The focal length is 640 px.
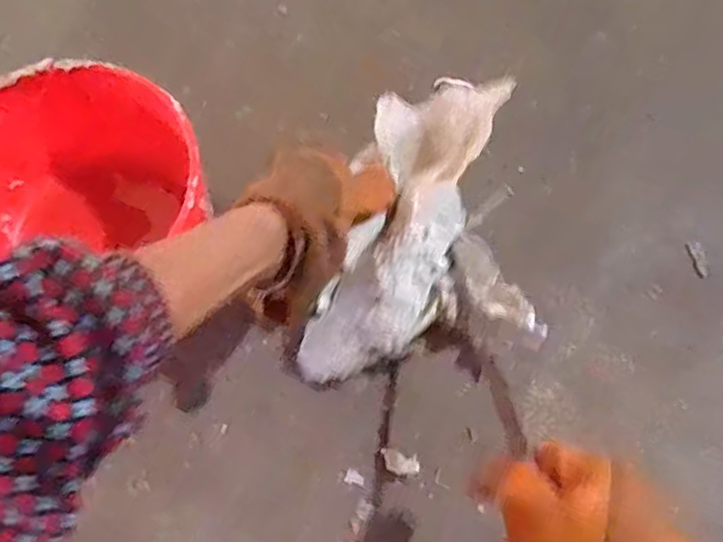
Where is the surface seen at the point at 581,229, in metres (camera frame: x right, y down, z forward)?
(0.174, -0.033, 0.501)

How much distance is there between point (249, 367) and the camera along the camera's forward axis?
1.549ft

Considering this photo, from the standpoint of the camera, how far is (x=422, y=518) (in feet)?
1.434

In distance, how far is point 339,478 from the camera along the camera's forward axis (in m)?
0.447

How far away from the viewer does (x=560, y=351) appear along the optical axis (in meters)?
0.467

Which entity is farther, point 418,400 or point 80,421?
point 418,400

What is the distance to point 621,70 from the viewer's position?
535 mm

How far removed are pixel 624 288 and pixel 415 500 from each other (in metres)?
0.224

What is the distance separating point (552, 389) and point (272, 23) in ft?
1.276

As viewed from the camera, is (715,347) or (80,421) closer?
(80,421)

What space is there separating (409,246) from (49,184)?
0.963 ft

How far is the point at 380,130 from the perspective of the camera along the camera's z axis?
463 mm

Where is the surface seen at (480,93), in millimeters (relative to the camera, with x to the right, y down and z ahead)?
(82, -122, 438)

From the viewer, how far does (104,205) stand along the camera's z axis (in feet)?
1.814

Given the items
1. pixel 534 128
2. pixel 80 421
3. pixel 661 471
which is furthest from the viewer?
pixel 534 128

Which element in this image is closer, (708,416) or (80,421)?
(80,421)

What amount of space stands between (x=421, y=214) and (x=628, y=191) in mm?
189

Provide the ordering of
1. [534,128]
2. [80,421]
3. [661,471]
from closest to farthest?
[80,421] → [661,471] → [534,128]

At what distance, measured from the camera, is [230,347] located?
475mm

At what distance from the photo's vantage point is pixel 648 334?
18.70 inches

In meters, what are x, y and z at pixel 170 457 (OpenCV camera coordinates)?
(-0.131, 0.129, 0.451)

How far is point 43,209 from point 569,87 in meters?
0.437

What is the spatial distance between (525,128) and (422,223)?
0.496ft
